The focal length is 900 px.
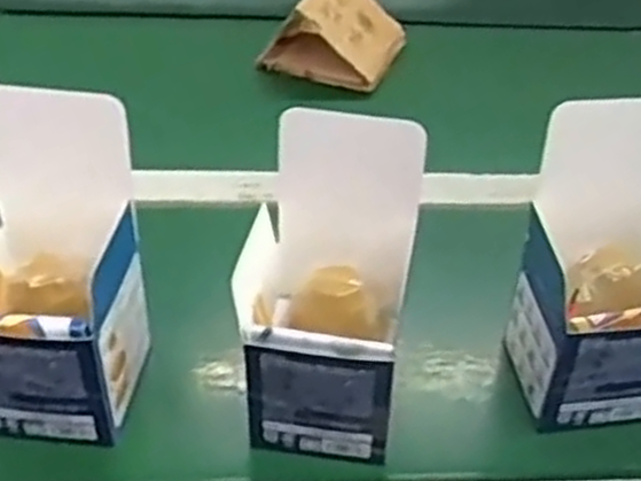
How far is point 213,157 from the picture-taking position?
92.8 cm

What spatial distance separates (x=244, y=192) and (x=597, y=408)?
1.059ft

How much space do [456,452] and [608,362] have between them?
0.449 ft

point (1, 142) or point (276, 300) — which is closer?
point (1, 142)

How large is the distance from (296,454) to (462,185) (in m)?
0.282

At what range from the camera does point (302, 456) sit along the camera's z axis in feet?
1.751

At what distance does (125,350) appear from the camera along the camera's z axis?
1.756ft

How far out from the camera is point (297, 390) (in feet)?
1.635

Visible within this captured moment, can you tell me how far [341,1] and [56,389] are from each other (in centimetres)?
47.1

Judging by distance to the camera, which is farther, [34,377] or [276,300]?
[276,300]

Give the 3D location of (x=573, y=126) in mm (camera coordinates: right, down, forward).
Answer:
(138, -62, 485)

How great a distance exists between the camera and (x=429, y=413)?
60.8 centimetres

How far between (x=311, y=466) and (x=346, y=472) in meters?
0.022

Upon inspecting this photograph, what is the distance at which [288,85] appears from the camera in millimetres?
860

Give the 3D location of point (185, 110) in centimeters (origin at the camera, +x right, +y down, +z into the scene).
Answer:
(-13.6, -13.1, 92.1)

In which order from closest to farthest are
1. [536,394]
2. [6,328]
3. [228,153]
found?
1. [6,328]
2. [536,394]
3. [228,153]

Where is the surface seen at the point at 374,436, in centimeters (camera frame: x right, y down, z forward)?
(3.1, 11.2, 51.7)

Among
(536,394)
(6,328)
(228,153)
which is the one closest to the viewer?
(6,328)

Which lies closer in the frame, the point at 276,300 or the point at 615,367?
the point at 615,367

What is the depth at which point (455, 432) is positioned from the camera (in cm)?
59.7

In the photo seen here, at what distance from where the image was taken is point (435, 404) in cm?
60.4

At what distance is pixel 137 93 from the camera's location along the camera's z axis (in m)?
0.931

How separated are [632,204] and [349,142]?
0.200 m
